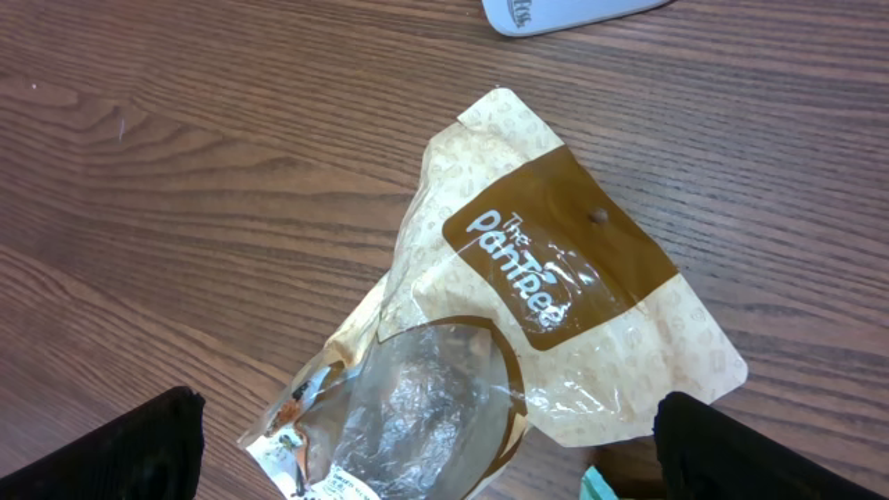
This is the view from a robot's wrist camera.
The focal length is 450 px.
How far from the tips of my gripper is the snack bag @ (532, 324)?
The snack bag @ (532, 324) is located 8.6 cm from the end effector's fingertips.

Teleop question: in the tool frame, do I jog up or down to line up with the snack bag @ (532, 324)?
In the gripper's frame, pointing straight at the snack bag @ (532, 324) requires the gripper to move down.

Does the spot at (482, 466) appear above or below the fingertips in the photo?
In the photo, the spot at (482, 466) is below the fingertips.

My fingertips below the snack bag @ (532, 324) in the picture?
Yes.

